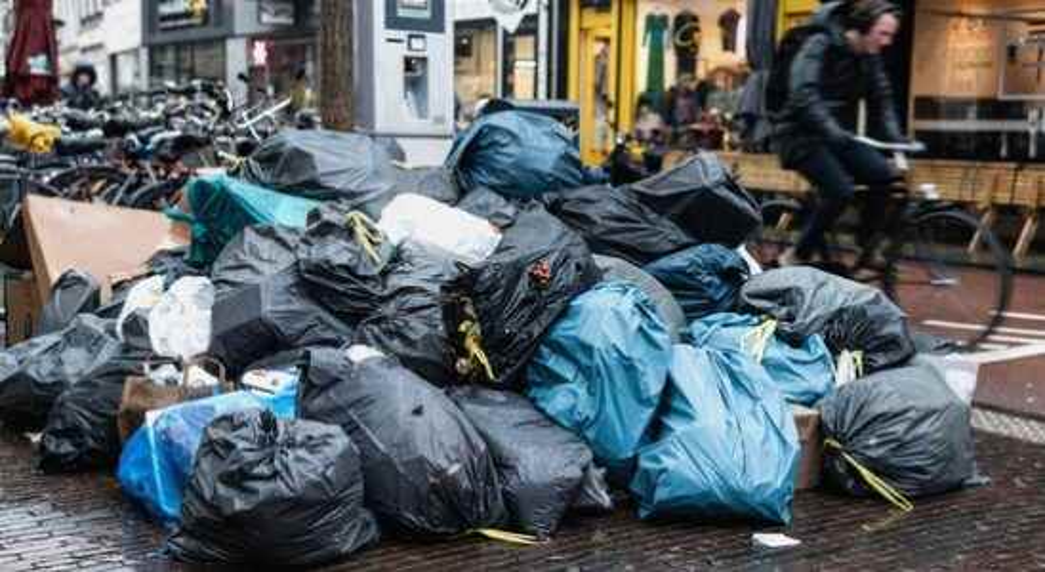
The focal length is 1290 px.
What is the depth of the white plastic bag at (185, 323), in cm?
509.8
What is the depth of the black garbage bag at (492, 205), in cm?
582.0
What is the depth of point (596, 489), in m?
4.297
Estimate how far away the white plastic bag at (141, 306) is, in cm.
551.0
